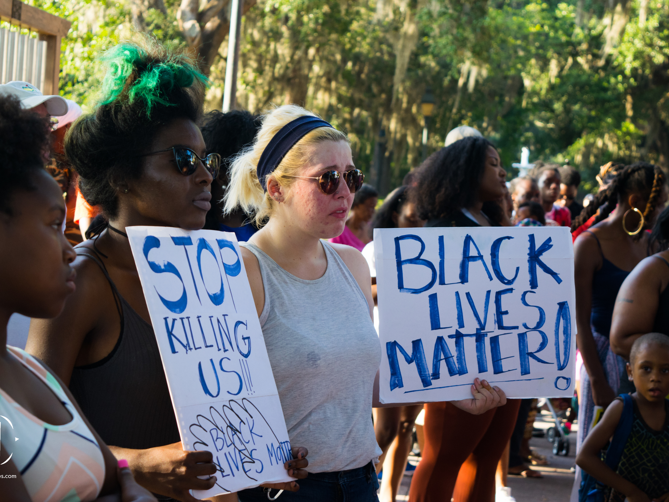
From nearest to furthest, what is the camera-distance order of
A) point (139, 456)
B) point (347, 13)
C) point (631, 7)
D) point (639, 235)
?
point (139, 456), point (639, 235), point (347, 13), point (631, 7)

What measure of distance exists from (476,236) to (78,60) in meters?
8.80

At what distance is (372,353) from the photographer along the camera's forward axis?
2.20 m

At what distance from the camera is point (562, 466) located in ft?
18.9

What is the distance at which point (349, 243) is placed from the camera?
5.59 meters

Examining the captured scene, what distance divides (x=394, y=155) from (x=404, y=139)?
1.61 meters

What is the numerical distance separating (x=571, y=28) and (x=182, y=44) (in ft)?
66.7

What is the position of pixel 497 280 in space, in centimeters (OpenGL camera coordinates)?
(65, -12, -282)

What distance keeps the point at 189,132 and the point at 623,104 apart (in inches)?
787

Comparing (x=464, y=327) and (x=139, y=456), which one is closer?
(x=139, y=456)

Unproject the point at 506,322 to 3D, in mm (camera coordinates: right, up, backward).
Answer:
(688, -283, -2809)

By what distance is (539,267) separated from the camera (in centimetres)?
287

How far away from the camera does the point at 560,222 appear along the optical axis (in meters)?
7.40

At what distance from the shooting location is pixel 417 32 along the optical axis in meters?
14.7

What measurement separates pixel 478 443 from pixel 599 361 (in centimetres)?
103

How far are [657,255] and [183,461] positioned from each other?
2.39 meters

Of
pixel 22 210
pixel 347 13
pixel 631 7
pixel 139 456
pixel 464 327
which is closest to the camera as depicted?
pixel 22 210

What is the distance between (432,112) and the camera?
15.0 meters

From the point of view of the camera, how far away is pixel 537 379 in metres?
2.81

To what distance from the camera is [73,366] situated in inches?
64.4

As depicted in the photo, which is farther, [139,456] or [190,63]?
[190,63]

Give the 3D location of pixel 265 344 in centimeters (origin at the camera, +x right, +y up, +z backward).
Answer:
(-20, -27, -205)

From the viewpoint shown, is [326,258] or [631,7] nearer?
[326,258]
